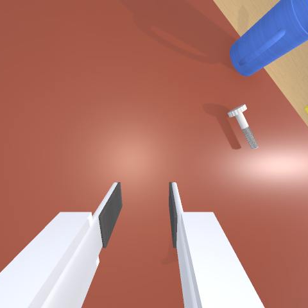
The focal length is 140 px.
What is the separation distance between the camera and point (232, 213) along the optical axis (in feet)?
0.766

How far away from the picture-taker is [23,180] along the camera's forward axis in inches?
5.52

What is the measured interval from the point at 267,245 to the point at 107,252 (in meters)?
0.282

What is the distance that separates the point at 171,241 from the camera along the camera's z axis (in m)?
0.189

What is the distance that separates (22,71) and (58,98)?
0.039 m

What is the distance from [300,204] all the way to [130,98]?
1.374 ft

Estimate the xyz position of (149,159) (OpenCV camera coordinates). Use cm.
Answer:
(-0.5, 0.7, 19.0)

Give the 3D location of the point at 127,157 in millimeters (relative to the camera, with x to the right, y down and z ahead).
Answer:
(-33, 4, 179)

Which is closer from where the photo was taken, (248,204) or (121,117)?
(121,117)

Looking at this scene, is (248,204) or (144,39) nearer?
(144,39)

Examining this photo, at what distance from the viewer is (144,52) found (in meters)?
0.204

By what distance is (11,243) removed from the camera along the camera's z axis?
0.132 meters

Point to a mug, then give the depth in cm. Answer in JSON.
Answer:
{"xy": [268, 28], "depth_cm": 21.3}

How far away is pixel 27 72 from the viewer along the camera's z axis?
0.151 meters

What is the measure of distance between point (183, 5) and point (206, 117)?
0.644ft

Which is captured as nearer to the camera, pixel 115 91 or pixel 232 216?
pixel 115 91

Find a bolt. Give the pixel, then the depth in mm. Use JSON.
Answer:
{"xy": [244, 124], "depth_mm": 241}

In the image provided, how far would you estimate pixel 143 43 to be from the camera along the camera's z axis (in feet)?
0.674

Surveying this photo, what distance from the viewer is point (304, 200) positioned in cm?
31.8
